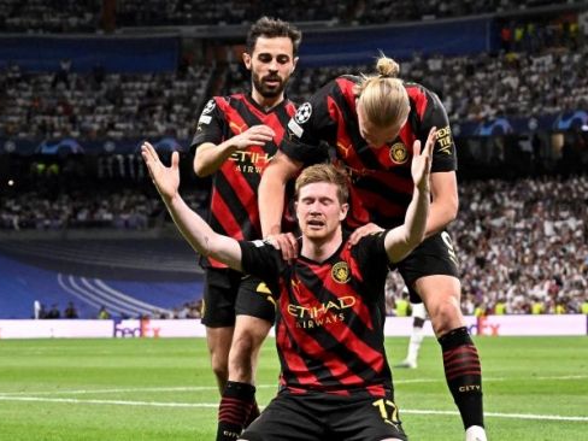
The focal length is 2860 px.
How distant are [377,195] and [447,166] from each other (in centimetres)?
47

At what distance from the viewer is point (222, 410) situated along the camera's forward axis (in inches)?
660

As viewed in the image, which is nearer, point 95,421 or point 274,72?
point 274,72

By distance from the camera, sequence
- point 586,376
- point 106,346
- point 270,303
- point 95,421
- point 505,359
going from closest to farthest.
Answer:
point 270,303 < point 95,421 < point 586,376 < point 505,359 < point 106,346

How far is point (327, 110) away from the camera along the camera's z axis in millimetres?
16379

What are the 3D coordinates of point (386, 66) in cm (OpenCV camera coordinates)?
(51, -84, 1570)

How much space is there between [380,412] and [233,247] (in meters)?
1.24

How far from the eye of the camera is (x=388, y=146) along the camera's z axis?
16011mm

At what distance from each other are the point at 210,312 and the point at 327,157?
201 cm

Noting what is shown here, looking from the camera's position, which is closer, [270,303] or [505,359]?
[270,303]

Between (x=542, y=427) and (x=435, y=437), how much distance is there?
5.92 feet

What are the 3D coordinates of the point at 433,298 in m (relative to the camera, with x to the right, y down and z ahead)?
(0.80, 0.45, 16.43)

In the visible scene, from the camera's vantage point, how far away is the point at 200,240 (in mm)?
14392

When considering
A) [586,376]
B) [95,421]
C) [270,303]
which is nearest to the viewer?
[270,303]

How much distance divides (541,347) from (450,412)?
119 feet

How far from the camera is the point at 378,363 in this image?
1422cm

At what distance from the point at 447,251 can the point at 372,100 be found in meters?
2.30

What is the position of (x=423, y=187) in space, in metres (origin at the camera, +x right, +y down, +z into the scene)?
(0.61, -0.16, 13.50)

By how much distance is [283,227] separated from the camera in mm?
17727

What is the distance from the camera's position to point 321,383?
14.1 m

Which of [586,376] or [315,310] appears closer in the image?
[315,310]

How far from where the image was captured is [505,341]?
234 ft

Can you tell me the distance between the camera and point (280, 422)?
45.5 ft
